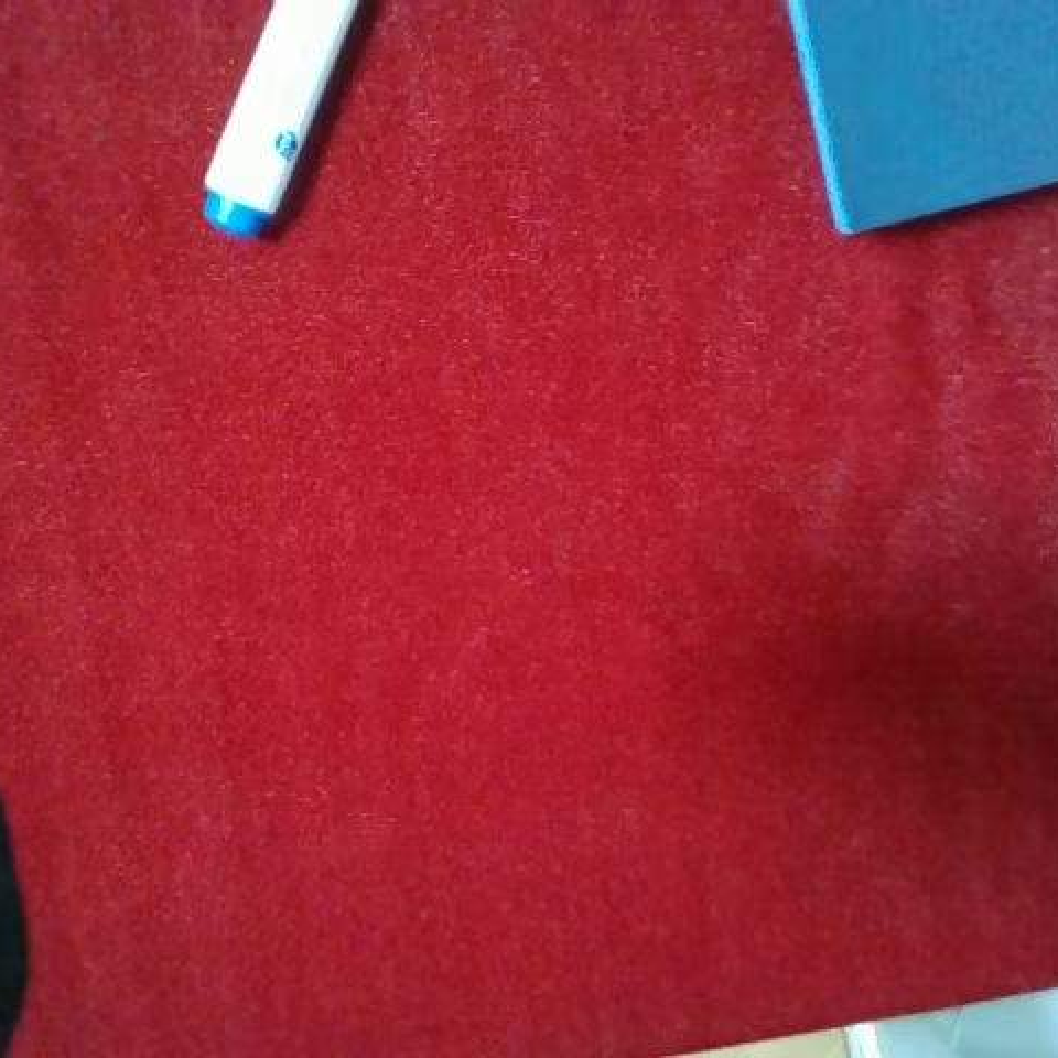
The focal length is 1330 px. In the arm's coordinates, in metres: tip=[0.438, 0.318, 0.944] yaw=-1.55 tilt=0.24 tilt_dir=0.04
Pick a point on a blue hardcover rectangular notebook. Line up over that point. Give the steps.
Blue hardcover rectangular notebook: pixel (951, 104)
Spot straight below the gripper: (535, 521)
Gap right in the image ≈ 0.091 m
Gap up in the image ≈ 0.093 m
Image right, in the arm's axes = (cos(yaw), sin(yaw)) = (cos(-1.55), sin(-1.55)) = (0.021, -1.000)
Image up, in the arm's axes = (-sin(yaw), cos(yaw)) = (1.000, 0.021)
Move = gap right × image right + gap up × image up = 0.091 × (0.021, -1.000) + 0.093 × (1.000, 0.021) = (0.095, -0.089) m
New position = tip + move = (0.438, 0.318) + (0.095, -0.089) = (0.533, 0.229) m
Distance to move = √(0.095² + (-0.089)²) = 0.130 m
Lined up before the move (within 0.02 m)? 0.130 ≥ 0.02, so no
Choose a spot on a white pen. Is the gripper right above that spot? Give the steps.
White pen: pixel (309, 38)
Spot straight below the gripper: (535, 521)
Gap right in the image ≈ -0.050 m
Gap up in the image ≈ 0.111 m
Image right, in the arm's axes = (cos(yaw), sin(yaw)) = (cos(-1.55), sin(-1.55)) = (0.021, -1.000)
Image up, in the arm's axes = (-sin(yaw), cos(yaw)) = (1.000, 0.021)
Move = gap right × image right + gap up × image up = -0.050 × (0.021, -1.000) + 0.111 × (1.000, 0.021) = (0.110, 0.052) m
New position = tip + move = (0.438, 0.318) + (0.110, 0.052) = (0.548, 0.370) m
Distance to move = √(0.110² + 0.052²) = 0.122 m
Lined up (within 0.02 m)? 0.122 ≥ 0.02, so no
